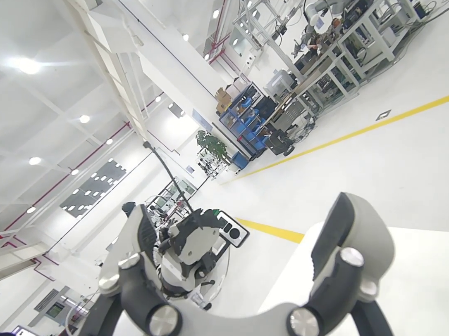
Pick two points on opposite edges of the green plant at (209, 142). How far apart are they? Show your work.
Actual size ≈ 114.4 cm
Edge pixels: (197, 133), (228, 156)
Apparent size = √((228 − 197)² + (156 − 133)²) = 39 px
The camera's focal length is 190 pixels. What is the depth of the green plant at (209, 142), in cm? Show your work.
Distance = focal length × actual size ÷ apparent size = 190 × 114.4 ÷ 39 = 557.3 cm
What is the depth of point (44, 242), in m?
6.303
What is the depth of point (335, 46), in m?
3.045
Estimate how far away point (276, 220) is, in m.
2.211
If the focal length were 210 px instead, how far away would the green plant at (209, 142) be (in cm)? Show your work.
Distance = focal length × actual size ÷ apparent size = 210 × 114.4 ÷ 39 = 616.0 cm
